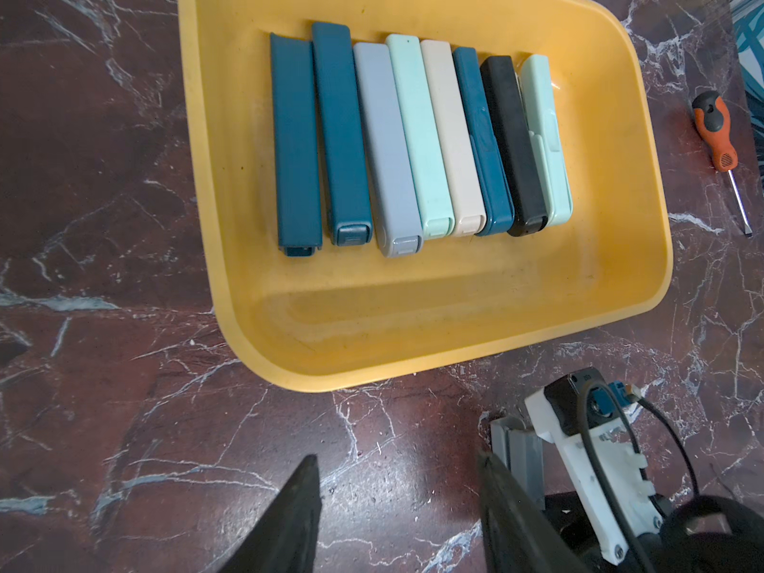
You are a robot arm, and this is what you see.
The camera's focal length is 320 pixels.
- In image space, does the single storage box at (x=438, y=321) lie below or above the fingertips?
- Above.
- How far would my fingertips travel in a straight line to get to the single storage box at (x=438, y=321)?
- About 17.2 cm.
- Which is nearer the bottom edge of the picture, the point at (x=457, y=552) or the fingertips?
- The point at (x=457, y=552).
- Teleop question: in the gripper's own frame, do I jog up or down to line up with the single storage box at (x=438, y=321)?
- Down.
